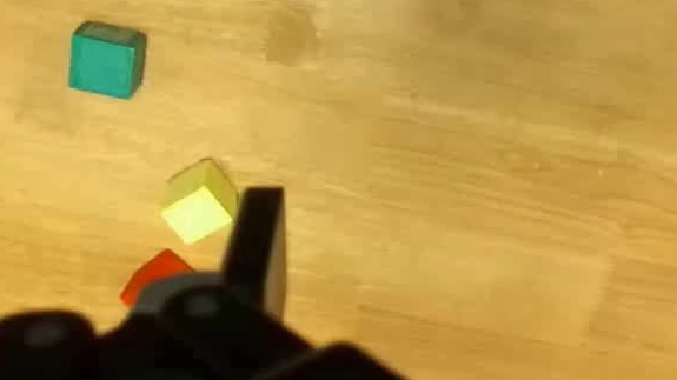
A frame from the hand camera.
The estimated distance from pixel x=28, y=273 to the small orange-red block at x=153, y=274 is 80 millimetres.
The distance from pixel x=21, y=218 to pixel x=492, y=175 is 289 millimetres.
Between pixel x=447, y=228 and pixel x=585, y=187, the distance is 84 millimetres.
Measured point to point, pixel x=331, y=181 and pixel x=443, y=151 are 69 millimetres apart.
